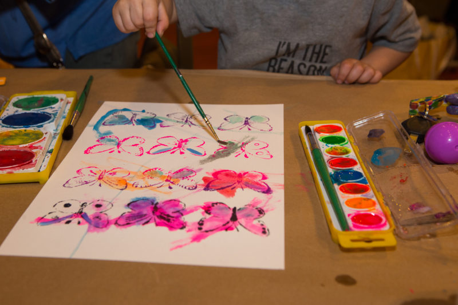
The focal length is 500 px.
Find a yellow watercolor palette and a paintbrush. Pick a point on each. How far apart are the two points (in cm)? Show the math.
Yellow watercolor palette: at (348, 189), depth ≈ 46.1 cm
Paintbrush: at (189, 89), depth ≈ 56.8 cm
Difference across the image ≈ 18.6 cm
Depth difference = 56.8 − 46.1 = 10.7 cm
Total distance = √(difference across the image² + depth difference²) = √(18.6² + 10.7²) = 21.5 cm
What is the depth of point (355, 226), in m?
0.428
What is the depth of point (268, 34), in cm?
71.8
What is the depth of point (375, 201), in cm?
44.9
